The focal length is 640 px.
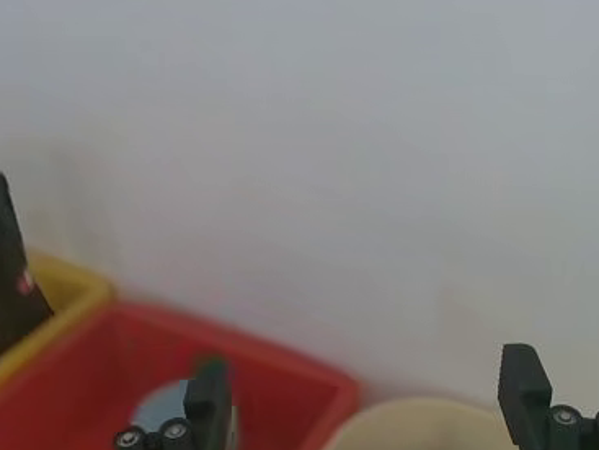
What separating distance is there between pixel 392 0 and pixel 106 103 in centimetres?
18.0

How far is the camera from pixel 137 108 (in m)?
0.36

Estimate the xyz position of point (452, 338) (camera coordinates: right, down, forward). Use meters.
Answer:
(0.079, 0.058, 0.324)

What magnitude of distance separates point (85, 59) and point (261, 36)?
116 mm

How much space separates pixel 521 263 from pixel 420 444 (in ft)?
0.36

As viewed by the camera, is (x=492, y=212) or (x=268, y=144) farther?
(x=268, y=144)

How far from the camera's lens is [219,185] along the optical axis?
353mm

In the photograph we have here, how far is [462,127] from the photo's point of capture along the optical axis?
272 mm

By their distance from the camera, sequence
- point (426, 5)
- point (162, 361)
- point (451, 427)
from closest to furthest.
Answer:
point (426, 5) < point (451, 427) < point (162, 361)

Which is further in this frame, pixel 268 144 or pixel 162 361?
pixel 162 361

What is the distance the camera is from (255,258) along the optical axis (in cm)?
36.5

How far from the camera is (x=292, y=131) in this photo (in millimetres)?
315

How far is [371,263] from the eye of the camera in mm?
328

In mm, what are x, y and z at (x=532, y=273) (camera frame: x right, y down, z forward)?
(107, 22, 286)

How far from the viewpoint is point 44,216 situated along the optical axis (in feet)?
1.47

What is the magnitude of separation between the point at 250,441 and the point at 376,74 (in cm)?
22.6

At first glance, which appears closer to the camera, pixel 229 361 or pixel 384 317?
pixel 384 317

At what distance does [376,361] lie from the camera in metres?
0.35

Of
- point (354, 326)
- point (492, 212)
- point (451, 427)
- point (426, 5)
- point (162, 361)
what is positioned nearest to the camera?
point (426, 5)

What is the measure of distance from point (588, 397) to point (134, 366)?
273 mm

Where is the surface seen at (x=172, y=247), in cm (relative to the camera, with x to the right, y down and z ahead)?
(-7.7, 1.4, 39.7)

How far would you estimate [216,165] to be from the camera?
1.142ft

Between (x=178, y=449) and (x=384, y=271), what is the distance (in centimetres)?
20.1
